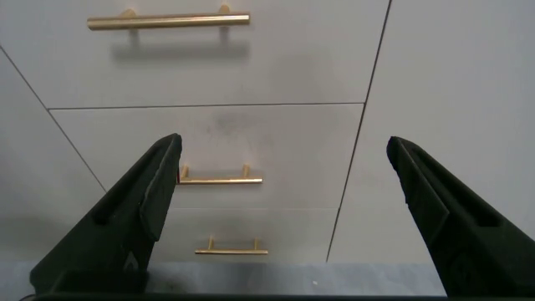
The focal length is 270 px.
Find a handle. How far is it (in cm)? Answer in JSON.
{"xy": [127, 21], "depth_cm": 22.8}
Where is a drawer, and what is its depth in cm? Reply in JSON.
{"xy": [294, 58], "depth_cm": 28.7}
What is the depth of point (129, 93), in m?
0.315
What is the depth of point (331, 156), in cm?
39.5
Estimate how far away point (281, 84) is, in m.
0.309
